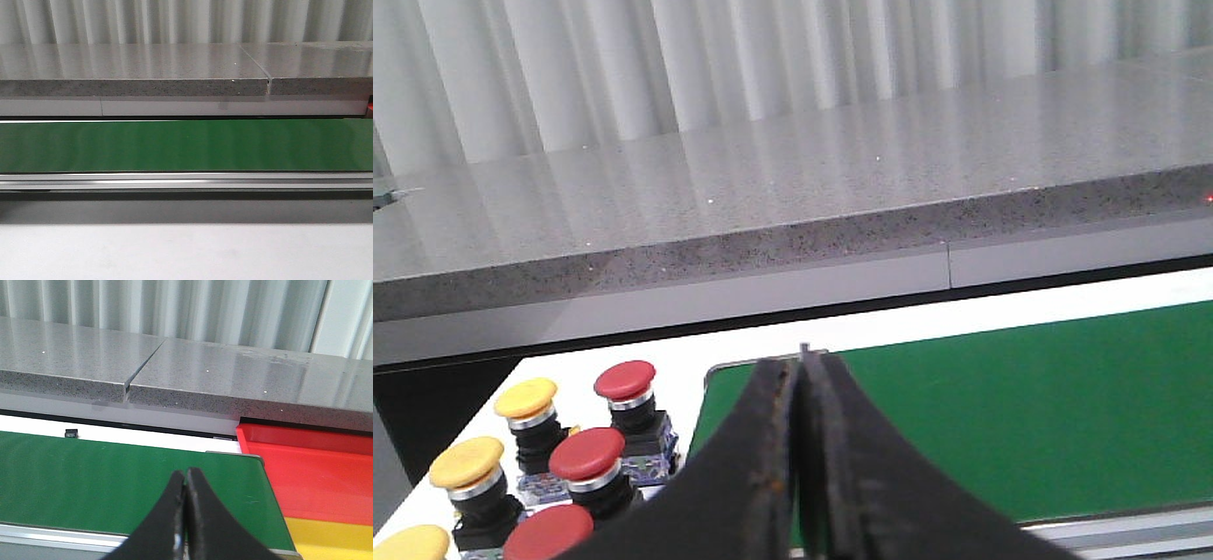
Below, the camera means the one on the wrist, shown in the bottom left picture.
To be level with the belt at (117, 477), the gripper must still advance 17.1 cm.
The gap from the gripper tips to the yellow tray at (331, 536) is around 30.4 cm.
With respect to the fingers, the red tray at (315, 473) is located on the right.
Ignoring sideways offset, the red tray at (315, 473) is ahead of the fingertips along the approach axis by 32.2 cm.
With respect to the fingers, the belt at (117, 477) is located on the left.
